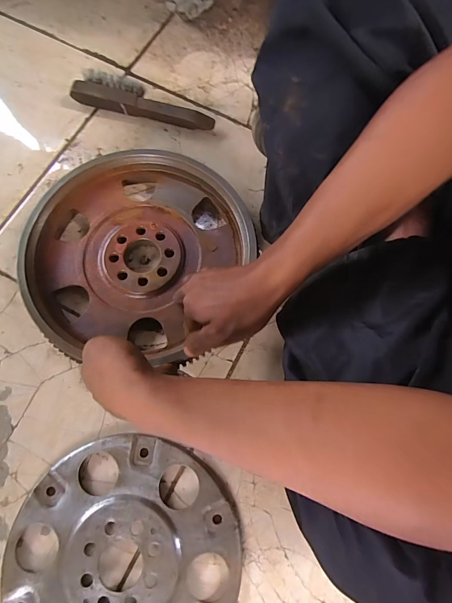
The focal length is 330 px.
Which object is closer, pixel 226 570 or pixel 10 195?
pixel 226 570

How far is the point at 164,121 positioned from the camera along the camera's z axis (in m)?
0.546

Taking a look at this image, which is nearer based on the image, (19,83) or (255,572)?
(255,572)

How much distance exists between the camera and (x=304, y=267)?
303 mm

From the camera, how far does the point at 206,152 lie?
0.543 meters

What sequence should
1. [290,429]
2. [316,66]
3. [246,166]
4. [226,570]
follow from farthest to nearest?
[246,166] → [226,570] → [316,66] → [290,429]

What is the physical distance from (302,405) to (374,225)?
7.16 inches

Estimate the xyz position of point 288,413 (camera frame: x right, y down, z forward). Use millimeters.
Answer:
(40, 72, 213)

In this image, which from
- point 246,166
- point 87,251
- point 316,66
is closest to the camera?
point 316,66

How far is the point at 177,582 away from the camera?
0.375 m

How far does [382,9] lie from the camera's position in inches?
12.49

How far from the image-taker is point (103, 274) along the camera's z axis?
45.9cm

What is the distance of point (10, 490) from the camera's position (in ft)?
1.310

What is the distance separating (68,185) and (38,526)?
431 mm

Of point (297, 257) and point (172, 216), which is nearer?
point (297, 257)

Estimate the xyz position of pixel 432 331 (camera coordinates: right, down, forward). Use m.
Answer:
(0.176, 0.025, 0.283)

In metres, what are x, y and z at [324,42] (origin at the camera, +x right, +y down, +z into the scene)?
(0.098, -0.258, 0.330)

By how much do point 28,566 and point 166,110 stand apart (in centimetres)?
63.4

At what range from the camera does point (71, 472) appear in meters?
0.399

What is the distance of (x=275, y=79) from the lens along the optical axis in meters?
0.390

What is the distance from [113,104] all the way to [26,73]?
173 mm

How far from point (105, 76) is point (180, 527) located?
2.166 ft

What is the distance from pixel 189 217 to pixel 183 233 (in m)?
0.028
